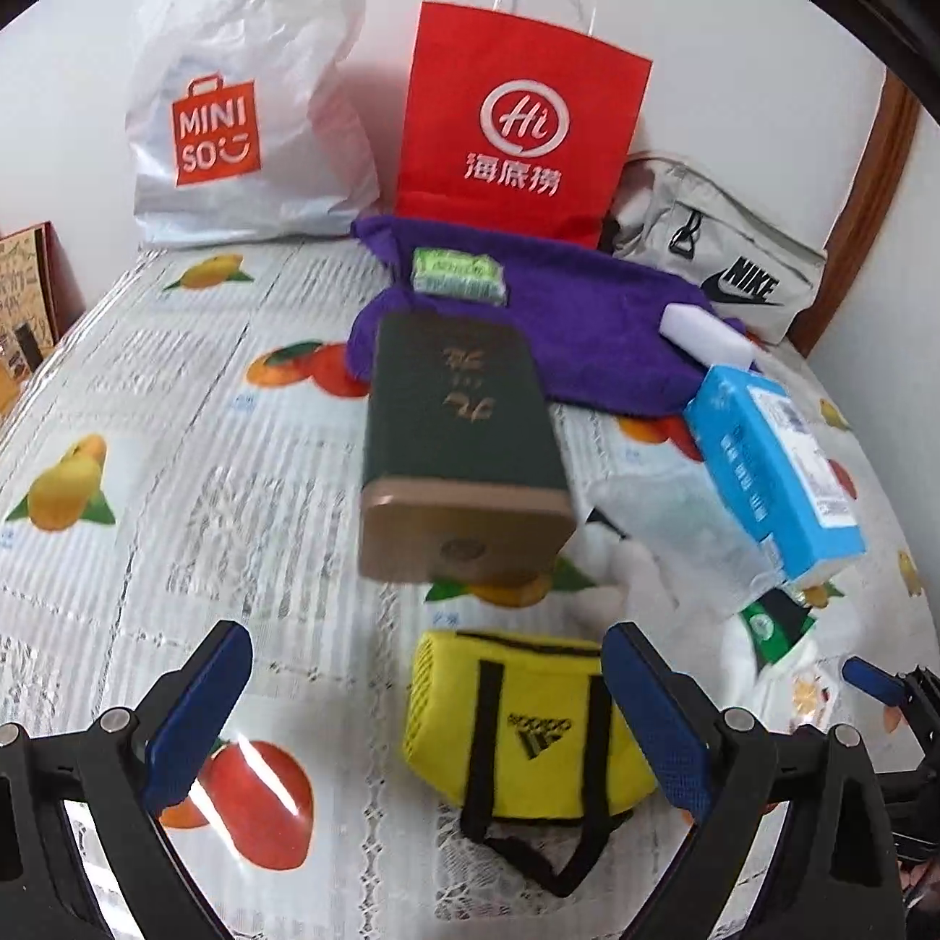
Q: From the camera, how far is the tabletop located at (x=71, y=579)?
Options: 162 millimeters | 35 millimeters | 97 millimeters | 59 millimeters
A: 162 millimeters
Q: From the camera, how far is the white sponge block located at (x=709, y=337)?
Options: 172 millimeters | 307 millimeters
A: 307 millimeters
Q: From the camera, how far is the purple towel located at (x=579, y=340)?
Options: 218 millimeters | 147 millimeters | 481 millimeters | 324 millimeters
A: 324 millimeters
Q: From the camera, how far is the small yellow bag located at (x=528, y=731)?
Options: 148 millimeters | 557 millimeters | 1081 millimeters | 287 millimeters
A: 148 millimeters
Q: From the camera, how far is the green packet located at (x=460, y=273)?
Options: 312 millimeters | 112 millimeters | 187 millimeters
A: 312 millimeters
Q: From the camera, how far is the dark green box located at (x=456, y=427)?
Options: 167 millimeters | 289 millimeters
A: 167 millimeters
